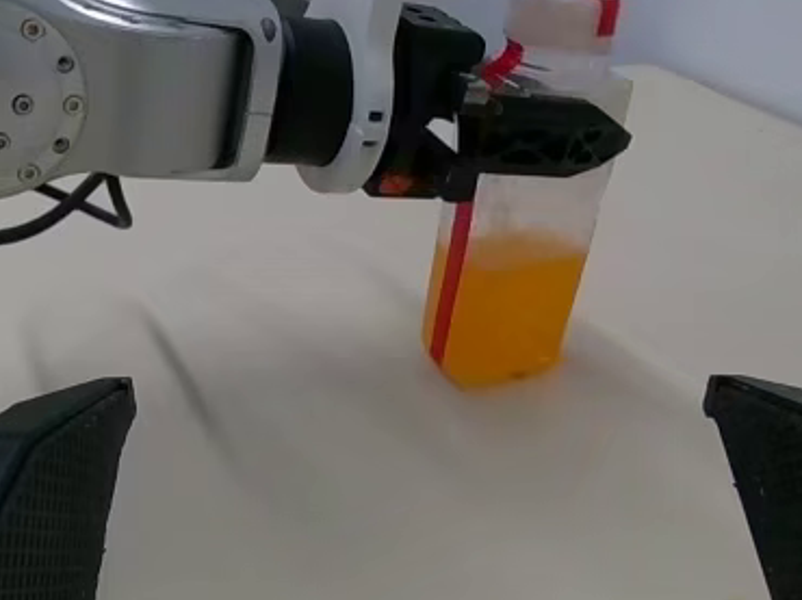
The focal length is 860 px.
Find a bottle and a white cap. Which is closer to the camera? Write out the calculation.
Bottle: at (512, 245), depth ≈ 32.4 cm
White cap: at (555, 14), depth ≈ 28.4 cm
Comparison: 28.4 < 32.4
Answer: white cap
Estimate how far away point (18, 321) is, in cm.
37.7
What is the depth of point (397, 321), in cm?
39.8
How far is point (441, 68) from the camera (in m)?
0.284
